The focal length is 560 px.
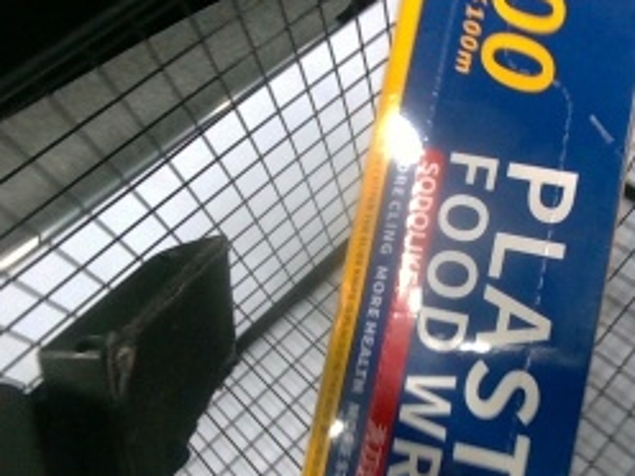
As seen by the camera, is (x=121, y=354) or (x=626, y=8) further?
(x=626, y=8)

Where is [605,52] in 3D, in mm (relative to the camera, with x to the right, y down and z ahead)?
(58, -38, 106)

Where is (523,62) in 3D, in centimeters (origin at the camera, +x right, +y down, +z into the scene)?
(4.2, -3.6, 10.9)

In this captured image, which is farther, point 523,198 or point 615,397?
point 615,397

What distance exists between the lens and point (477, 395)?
0.337 feet

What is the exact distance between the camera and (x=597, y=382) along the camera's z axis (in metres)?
0.215

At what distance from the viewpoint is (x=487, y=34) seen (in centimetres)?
11.2

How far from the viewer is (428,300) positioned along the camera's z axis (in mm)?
107

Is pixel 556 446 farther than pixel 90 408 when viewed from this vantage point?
Yes

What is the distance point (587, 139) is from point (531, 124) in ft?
0.038

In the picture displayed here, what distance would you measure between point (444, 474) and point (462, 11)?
93 millimetres

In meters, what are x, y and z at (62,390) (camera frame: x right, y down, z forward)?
(-0.028, 0.017, 0.067)

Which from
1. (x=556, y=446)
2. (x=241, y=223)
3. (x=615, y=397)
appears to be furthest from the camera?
(x=241, y=223)

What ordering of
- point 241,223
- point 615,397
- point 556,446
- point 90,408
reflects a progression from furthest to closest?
point 241,223, point 615,397, point 556,446, point 90,408

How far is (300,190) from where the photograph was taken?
302 millimetres

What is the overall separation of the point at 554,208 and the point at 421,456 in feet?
0.178

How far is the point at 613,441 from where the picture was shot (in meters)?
0.204

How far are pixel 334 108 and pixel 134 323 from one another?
0.265 meters

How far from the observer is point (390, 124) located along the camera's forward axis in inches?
4.52

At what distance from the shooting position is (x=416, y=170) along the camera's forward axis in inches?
4.40

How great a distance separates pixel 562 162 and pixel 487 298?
0.031m

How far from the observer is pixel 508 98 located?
109 millimetres

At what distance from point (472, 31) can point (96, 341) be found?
0.300 ft
